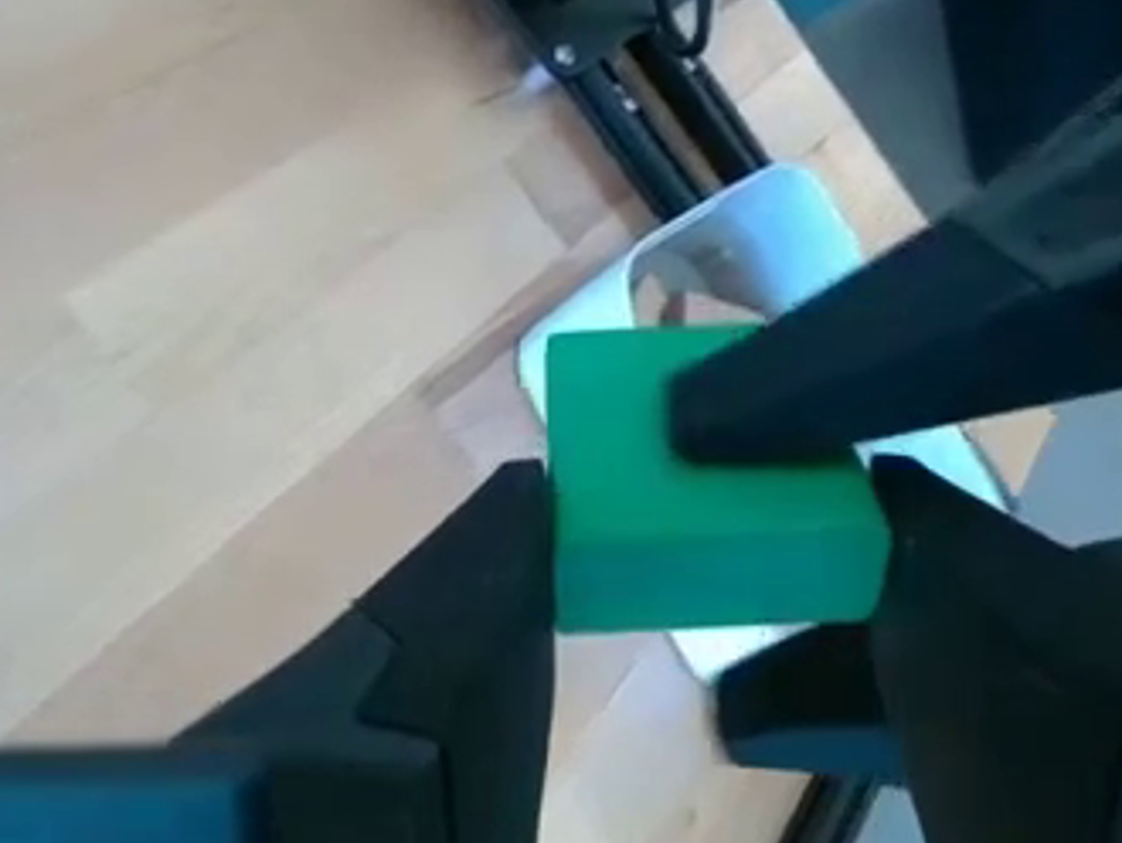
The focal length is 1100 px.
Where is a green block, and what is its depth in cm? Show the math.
Position in the image: (695, 545)
Edges: (553, 485), (862, 468)
Span in the image = sqrt((862 - 553)^2 + (485 - 468)^2) = 309 px
Actual span ≈ 2.9 cm
Distance = focal length * actual span / span in the image = 1100 * 2.9 / 309 = 10.3 cm
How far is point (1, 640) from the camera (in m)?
0.306
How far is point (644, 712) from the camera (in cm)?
43.0
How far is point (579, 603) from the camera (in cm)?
9.8
